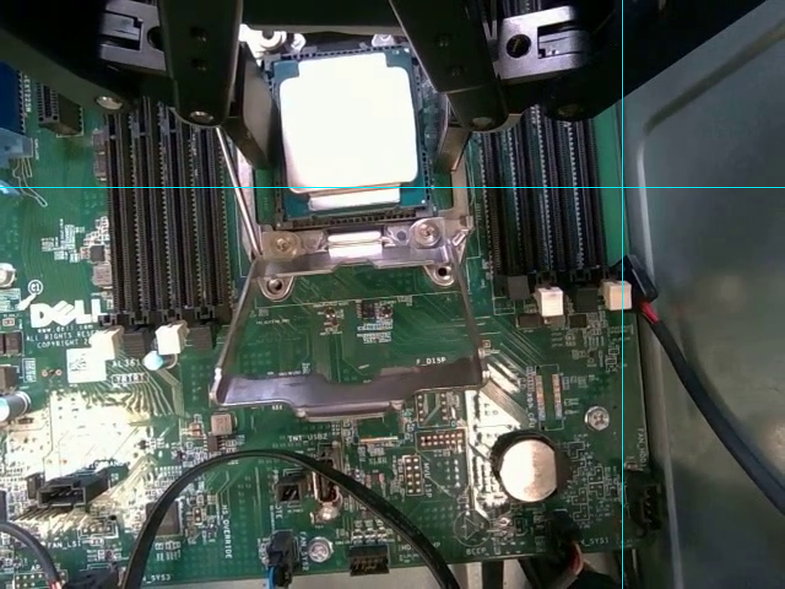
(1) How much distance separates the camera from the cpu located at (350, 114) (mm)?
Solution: Approximately 156 mm.
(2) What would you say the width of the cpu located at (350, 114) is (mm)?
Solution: Approximately 43 mm.
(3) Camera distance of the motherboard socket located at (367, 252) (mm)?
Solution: Approximately 158 mm.
